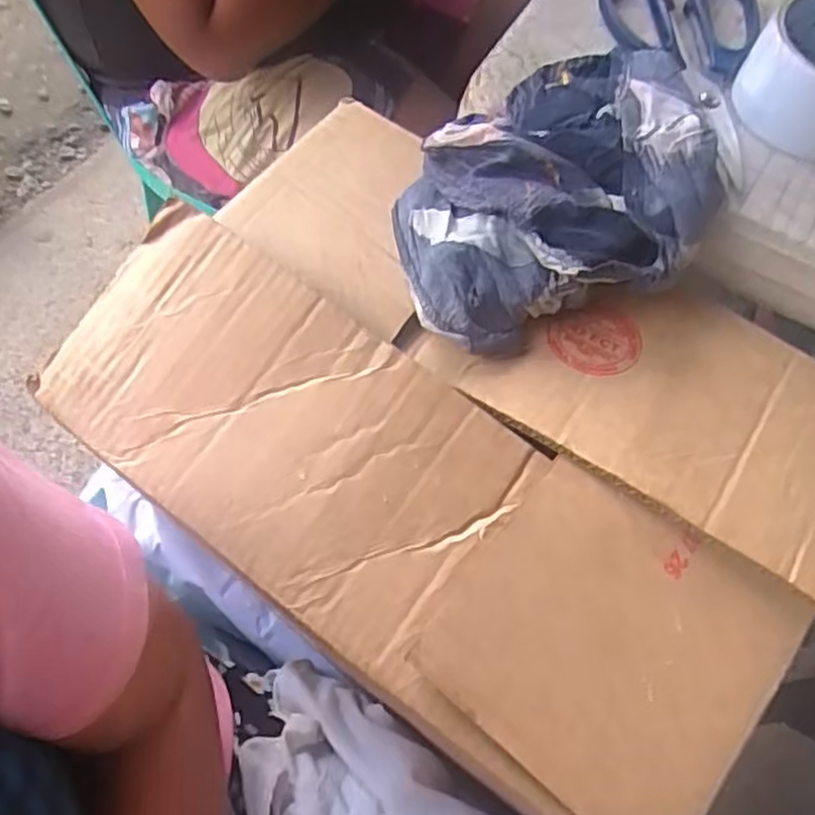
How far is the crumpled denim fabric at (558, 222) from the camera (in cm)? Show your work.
Opposite edges: (399, 260), (715, 109)
Actual size ≈ 18.3 cm
Apparent size = √((715 − 399)² + (260 − 109)²) = 350 px
Focal length ≈ 730 px
Distance = focal length × actual size ÷ apparent size = 730 × 18.3 ÷ 350 = 38.2 cm
